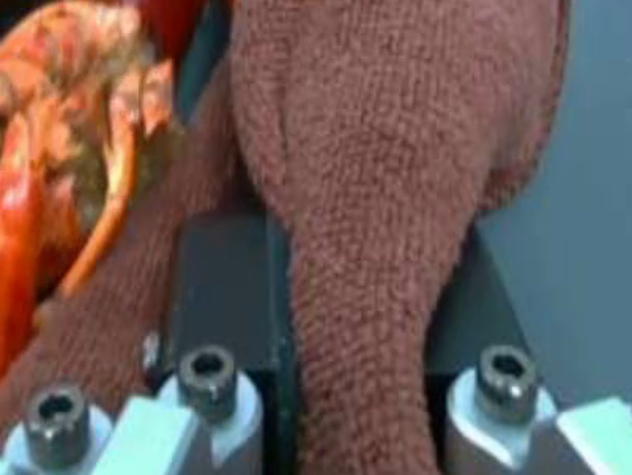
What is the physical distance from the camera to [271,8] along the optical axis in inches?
4.87

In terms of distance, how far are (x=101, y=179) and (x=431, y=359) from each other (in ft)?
0.23

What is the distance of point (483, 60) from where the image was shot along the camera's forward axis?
0.392 feet

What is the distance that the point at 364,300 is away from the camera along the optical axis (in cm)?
10.0

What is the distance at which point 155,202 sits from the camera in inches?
5.20

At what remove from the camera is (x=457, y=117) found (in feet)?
0.37

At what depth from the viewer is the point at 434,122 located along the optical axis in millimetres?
112

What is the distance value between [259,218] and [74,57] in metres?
0.05

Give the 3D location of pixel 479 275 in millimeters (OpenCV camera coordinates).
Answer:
(23, 4, 112)

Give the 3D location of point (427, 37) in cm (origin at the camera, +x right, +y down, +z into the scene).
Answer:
(1.7, -2.3, 11.7)

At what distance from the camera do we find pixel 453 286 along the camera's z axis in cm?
11.0

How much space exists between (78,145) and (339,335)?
65mm

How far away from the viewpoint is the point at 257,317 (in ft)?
0.33

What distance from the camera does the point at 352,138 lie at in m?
0.11

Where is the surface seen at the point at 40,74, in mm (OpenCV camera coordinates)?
(-52, -23, 139)

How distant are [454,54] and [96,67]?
6.8 cm

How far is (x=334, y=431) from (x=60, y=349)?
0.140 ft
